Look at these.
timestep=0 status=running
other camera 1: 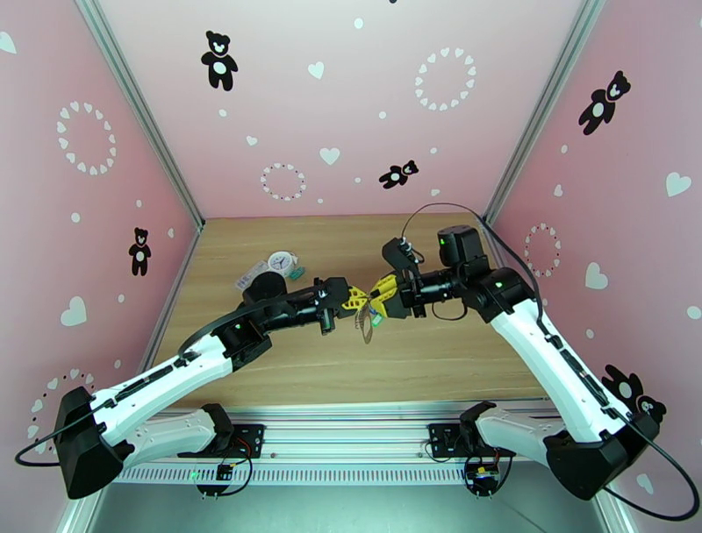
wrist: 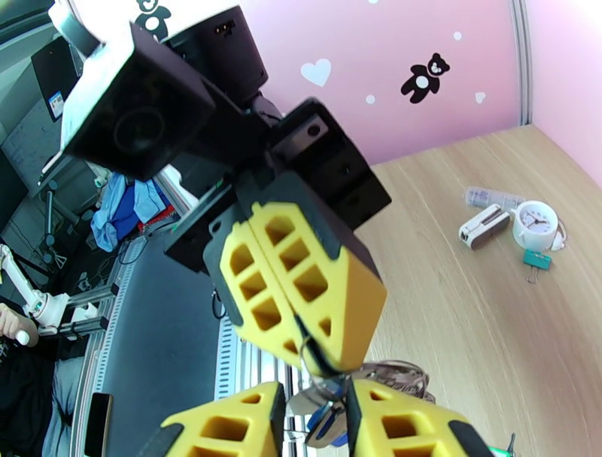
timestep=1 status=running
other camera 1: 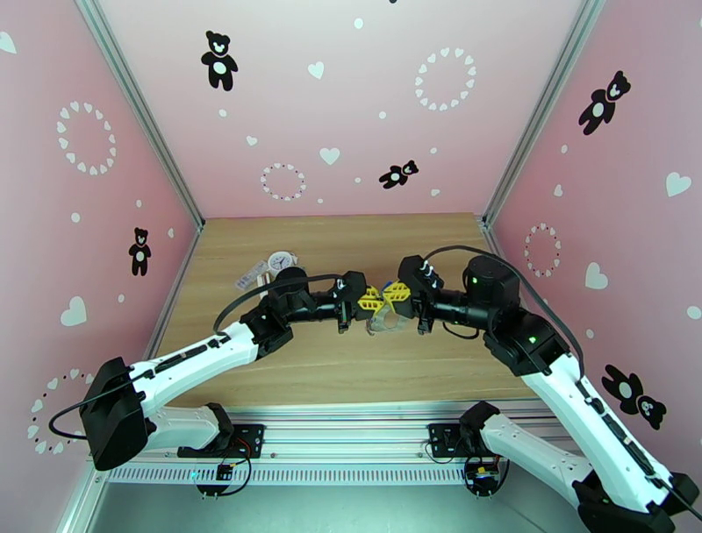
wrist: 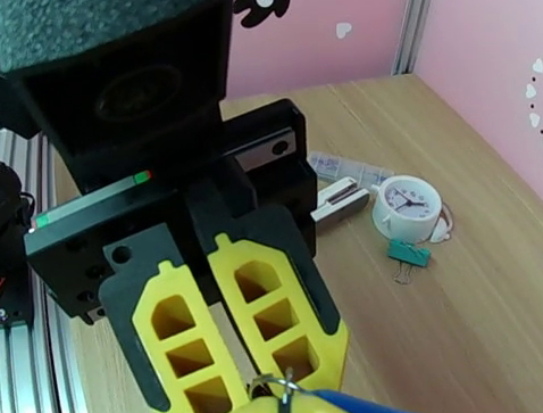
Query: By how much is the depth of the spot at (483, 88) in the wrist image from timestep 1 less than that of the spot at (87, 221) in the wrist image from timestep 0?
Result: 1792 mm
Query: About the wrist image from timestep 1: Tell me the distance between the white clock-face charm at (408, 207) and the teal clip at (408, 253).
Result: 64 mm
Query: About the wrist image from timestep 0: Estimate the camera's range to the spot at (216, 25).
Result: 139 mm
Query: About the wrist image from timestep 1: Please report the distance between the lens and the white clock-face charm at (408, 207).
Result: 605 mm
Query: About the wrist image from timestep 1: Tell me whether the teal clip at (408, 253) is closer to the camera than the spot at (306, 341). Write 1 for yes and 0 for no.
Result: 0
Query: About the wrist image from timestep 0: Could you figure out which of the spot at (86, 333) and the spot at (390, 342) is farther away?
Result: the spot at (86, 333)
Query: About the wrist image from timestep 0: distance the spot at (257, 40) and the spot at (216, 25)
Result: 548 mm
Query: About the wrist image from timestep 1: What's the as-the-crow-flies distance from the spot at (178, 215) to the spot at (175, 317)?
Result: 33 mm
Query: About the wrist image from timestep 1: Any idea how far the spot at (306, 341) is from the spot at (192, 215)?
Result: 47 mm
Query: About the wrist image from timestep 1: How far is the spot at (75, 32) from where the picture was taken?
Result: 65 mm
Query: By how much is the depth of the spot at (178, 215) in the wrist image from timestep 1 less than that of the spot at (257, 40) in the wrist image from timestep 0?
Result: 441 mm
